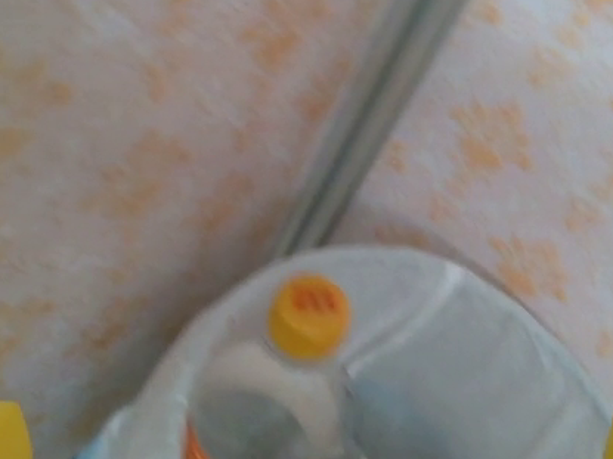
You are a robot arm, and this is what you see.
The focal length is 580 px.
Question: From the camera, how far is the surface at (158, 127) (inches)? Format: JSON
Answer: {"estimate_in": 9.3}

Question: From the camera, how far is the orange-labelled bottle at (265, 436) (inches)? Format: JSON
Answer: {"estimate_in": 10.3}

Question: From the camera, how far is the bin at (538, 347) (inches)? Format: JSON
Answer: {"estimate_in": 14.4}

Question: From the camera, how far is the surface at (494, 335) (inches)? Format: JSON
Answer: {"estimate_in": 14.9}

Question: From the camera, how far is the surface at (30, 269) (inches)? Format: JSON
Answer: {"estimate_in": 9.2}

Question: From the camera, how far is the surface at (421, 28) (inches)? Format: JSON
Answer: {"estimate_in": 13.0}

